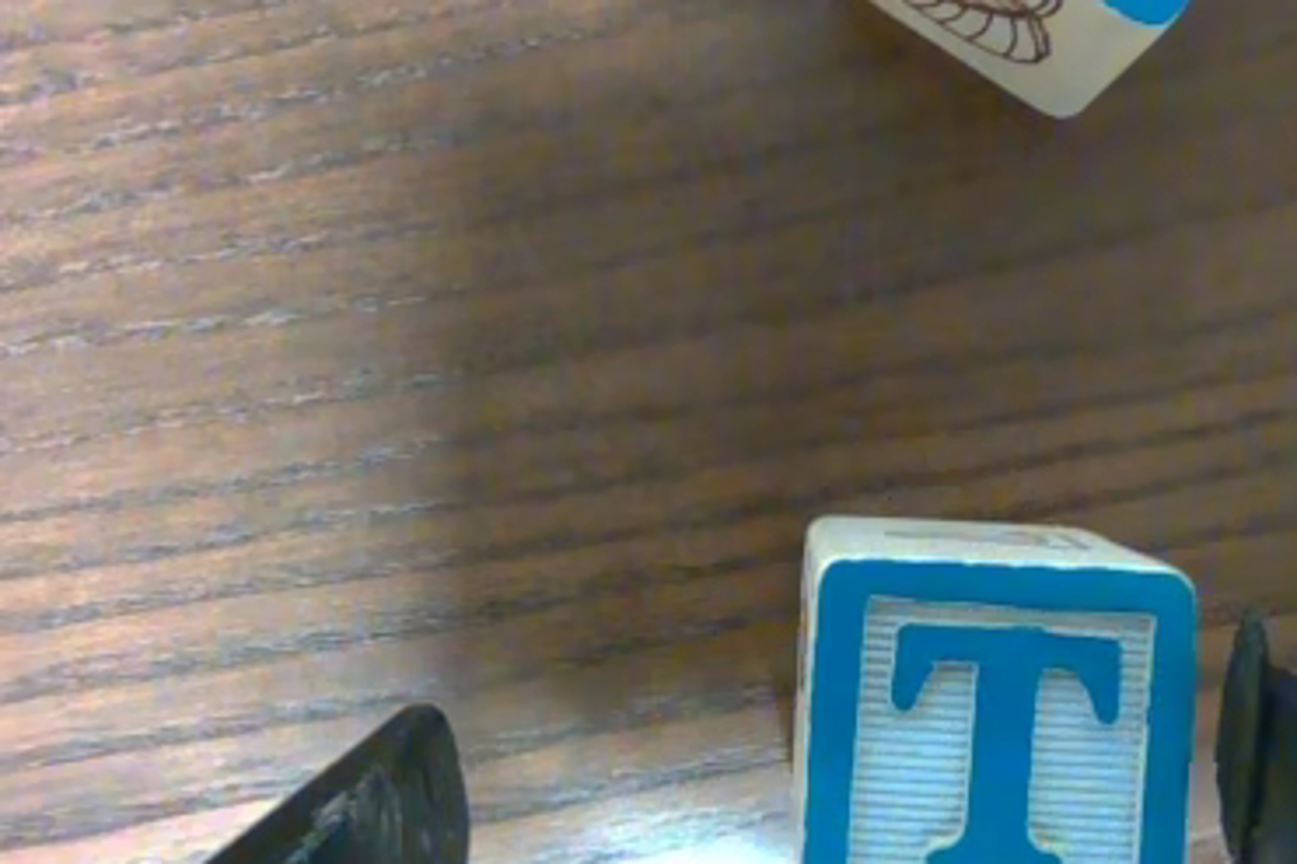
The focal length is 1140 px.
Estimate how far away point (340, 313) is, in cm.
11.6
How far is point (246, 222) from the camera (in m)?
0.116
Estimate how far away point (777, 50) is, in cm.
11.9
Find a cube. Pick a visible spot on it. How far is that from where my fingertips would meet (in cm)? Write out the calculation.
Where the fingertips would meet: at (818, 795), depth ≈ 9.5 cm
Cube: at (998, 634), depth ≈ 8.7 cm
Ahead = object depth - fingertip depth = 8.7 - 9.5 = -0.8 cm
Right of the fingertips ≈ 1.4 cm
Down from the fingertips ≈ -1.5 cm
Total distance = sqrt(ahead^2 + right^2 + down^2) = sqrt((-0.8)^2 + 1.4^2 + (-1.5)^2) = 2.2 cm
